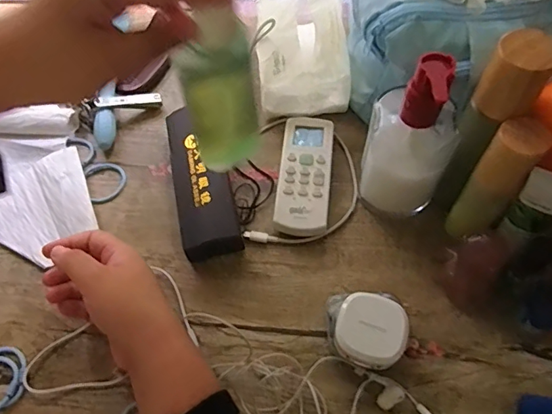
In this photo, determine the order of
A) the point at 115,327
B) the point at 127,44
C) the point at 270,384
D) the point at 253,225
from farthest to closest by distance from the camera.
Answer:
the point at 253,225, the point at 270,384, the point at 115,327, the point at 127,44

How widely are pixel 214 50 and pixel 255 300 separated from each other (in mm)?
223

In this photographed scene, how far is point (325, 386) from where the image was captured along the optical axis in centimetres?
38.5

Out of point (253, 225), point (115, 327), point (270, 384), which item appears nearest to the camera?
point (115, 327)

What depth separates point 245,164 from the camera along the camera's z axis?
48.7 centimetres

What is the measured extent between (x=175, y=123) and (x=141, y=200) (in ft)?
0.28

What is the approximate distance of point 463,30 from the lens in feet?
1.19

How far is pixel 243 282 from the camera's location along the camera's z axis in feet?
1.41

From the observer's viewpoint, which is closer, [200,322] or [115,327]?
[115,327]

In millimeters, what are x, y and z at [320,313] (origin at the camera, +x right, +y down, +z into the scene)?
(36, 90, 411)

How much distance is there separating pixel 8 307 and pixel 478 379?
40.3 cm

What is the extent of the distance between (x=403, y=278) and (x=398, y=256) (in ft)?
0.07

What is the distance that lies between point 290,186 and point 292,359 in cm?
15.6

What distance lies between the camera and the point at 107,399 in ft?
1.23

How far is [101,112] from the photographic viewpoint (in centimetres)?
50.0

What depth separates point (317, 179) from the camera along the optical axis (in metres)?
0.46

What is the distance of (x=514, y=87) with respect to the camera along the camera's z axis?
327mm

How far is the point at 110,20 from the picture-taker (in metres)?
0.24

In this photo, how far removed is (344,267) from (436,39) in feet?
0.66

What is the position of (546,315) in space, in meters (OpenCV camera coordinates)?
(0.208, 0.084, 0.391)

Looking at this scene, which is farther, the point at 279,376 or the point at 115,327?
the point at 279,376

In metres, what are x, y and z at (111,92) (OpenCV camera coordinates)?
(-0.189, -0.130, 0.528)

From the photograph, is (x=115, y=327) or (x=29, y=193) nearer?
(x=115, y=327)
